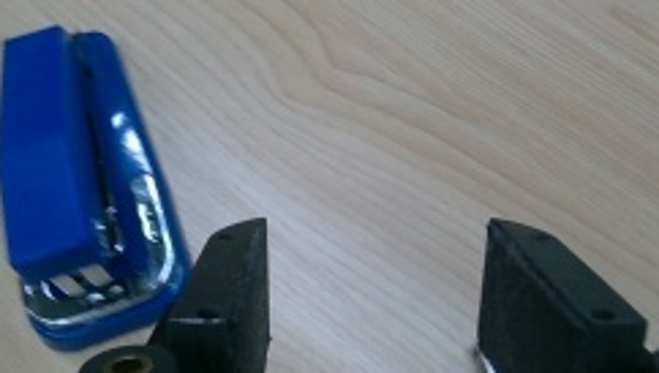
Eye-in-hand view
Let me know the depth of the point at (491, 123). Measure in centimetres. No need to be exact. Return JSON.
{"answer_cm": 24}
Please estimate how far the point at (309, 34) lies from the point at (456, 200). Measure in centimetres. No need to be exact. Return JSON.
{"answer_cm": 10}
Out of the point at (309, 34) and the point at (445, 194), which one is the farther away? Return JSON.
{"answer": "point at (309, 34)"}
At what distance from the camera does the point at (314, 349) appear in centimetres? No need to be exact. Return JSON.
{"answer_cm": 20}
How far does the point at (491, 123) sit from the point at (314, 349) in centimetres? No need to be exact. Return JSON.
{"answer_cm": 11}
